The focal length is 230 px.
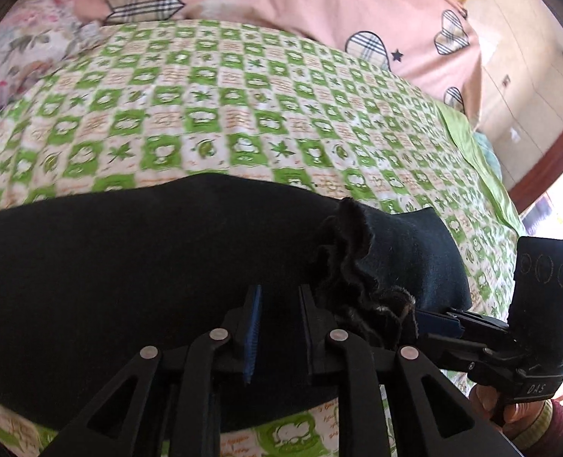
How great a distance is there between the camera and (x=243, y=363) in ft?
0.213

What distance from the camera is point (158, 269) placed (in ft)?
0.365

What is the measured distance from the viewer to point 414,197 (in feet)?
0.925

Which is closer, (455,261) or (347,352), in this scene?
(347,352)

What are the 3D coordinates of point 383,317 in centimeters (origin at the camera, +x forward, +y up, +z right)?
(11.0, -4.7, 5.5)

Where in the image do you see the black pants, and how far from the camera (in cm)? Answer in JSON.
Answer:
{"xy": [114, 263], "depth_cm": 10.3}

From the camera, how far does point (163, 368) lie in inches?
2.37

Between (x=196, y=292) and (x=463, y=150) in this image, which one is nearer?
(x=196, y=292)

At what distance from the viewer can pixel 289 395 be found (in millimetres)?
102

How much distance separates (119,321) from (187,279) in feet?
0.152

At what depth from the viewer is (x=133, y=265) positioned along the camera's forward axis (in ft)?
0.350

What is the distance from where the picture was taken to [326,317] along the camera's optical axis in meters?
0.089

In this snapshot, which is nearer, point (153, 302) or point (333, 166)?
point (153, 302)

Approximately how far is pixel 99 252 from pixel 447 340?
0.647 feet

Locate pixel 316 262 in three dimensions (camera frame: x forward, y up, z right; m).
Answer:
(0.137, -0.020, 0.021)

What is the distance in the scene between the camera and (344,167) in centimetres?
25.5

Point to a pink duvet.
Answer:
(322, 10)

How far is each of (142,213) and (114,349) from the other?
0.264 feet

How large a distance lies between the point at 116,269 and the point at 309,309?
0.336 ft
